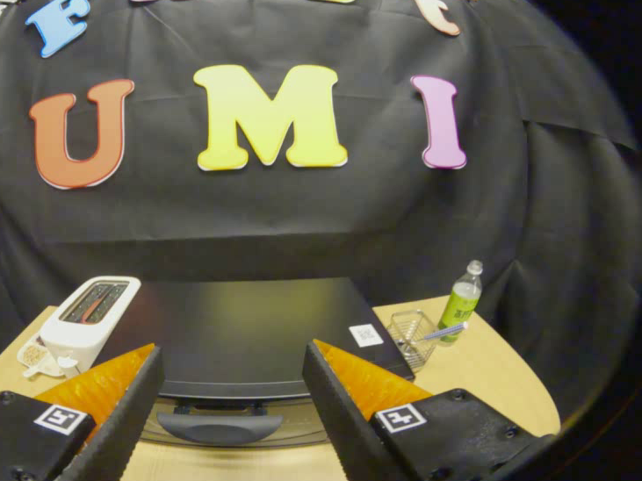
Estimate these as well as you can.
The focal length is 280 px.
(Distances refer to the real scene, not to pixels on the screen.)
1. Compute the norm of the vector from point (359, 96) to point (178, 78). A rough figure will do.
17 inches
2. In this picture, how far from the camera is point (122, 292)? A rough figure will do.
15 inches
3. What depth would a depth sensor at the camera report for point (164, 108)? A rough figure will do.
19 inches
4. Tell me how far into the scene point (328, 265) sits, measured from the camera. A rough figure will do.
28 inches
